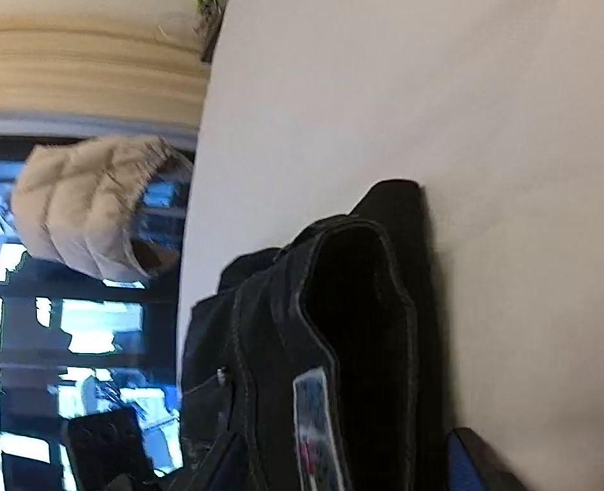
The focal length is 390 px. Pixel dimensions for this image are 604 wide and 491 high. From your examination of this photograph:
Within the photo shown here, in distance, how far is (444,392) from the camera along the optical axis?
0.375 ft

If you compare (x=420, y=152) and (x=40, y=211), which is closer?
(x=420, y=152)

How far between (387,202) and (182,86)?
1.924 metres

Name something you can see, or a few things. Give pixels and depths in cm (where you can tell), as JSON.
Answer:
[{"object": "jacket", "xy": [89, 210], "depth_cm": 120.1}, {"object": "pale blue-white label", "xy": [328, 484]}, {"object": "curtain", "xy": [25, 76]}]

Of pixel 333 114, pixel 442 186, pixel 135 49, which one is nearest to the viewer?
pixel 442 186

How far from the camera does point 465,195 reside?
0.401 ft

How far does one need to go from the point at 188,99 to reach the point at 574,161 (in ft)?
6.368

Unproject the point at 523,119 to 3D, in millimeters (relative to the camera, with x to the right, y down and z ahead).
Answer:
(66, -43, 105)

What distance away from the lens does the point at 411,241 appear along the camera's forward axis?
13.6cm

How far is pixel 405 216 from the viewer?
13.9cm

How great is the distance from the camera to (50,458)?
189.9 cm

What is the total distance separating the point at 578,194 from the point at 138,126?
186.9 cm

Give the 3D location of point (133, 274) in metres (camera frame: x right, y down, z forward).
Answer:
(-0.602, 0.080, 1.322)

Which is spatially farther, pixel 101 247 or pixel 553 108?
pixel 101 247

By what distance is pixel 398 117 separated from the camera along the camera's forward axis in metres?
0.163

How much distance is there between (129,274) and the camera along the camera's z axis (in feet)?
4.333

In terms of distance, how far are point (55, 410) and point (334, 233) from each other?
106.47 inches

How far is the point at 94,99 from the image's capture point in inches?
62.32
